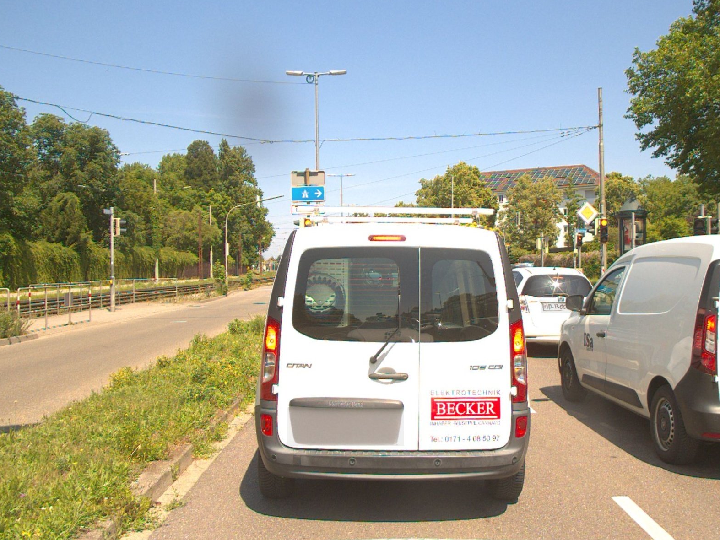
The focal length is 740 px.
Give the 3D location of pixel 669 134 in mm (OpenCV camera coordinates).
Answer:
(17422, -7284, 40938)

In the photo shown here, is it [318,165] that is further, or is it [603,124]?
[603,124]

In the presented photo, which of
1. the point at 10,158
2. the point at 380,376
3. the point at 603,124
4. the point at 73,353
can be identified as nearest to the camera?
the point at 380,376

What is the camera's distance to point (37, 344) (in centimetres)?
1586

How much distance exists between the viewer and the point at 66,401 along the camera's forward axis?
8586mm

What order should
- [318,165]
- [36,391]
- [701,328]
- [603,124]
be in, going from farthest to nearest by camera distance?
[603,124], [318,165], [36,391], [701,328]

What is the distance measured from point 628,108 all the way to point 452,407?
130 ft

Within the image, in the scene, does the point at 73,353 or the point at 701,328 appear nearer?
the point at 701,328

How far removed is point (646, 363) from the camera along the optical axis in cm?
636

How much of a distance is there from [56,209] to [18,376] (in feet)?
157

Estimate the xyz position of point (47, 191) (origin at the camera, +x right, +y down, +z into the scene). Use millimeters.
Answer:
(-27099, -6476, 65200)

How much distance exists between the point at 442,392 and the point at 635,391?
125 inches

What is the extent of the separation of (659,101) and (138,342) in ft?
109

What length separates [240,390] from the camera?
8.15 meters

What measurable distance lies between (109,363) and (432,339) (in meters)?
9.26

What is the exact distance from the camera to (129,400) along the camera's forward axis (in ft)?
24.3

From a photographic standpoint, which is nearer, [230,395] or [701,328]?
[701,328]

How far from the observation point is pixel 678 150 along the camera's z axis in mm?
45476

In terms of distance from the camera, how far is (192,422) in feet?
21.1

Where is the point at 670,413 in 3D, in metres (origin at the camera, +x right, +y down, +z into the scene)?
(2.51, 1.11, 5.89)

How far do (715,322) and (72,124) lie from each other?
70.5 m

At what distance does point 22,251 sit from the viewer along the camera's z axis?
154ft

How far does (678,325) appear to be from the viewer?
19.0ft
